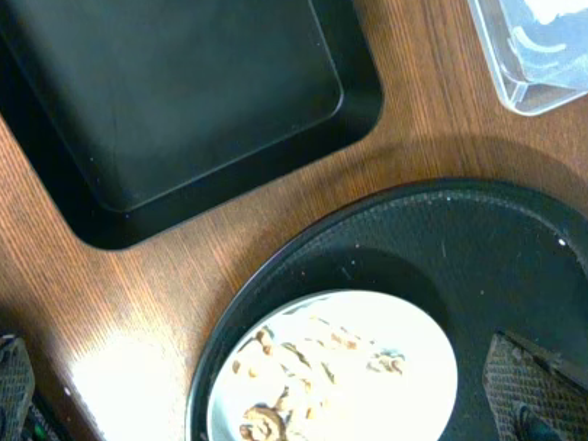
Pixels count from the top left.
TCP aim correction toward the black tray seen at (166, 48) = Left by 56 mm / up by 27 mm.
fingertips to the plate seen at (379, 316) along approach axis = 196 mm.
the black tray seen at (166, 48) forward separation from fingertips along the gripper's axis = 214 mm.
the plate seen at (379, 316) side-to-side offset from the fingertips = Right by 85 mm.
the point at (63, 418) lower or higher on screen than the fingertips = Lower.
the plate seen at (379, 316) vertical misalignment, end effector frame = Down by 157 mm.
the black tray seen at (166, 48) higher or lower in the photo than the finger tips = Higher.
